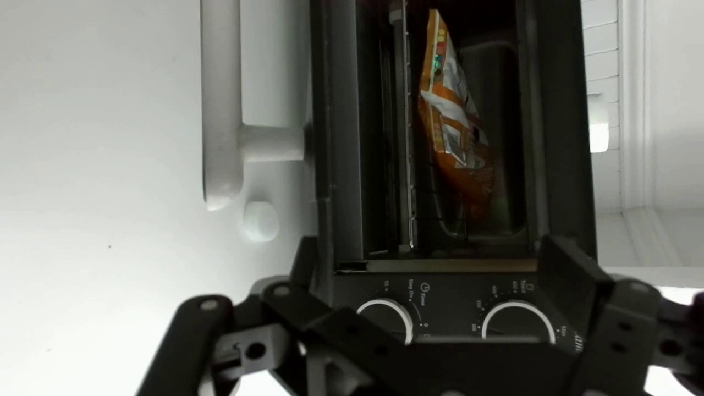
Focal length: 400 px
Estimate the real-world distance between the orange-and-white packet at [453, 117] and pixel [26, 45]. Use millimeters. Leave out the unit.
259

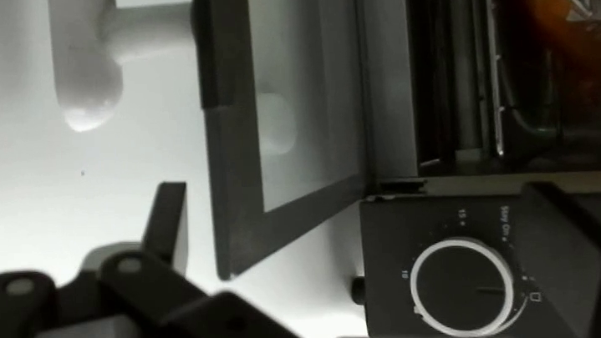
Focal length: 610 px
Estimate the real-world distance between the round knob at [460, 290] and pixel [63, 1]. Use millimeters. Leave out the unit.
204

